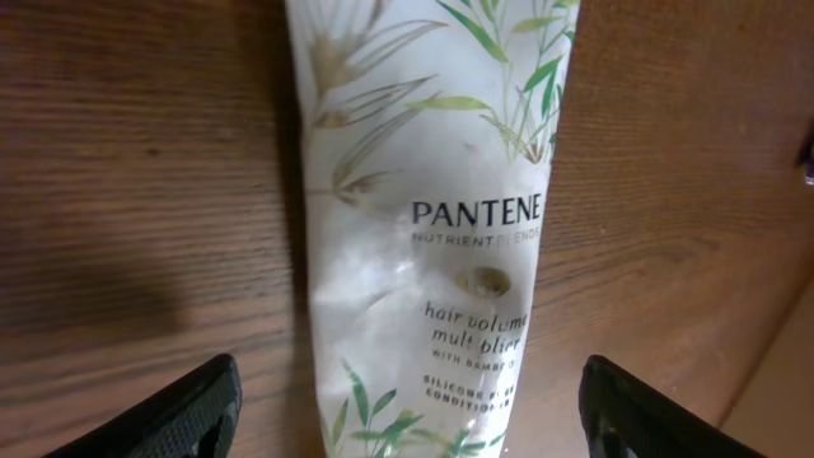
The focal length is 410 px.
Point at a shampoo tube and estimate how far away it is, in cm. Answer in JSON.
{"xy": [430, 75], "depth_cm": 7.9}
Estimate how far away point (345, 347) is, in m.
0.110
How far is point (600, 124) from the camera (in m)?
0.158
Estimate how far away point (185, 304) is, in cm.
10.0
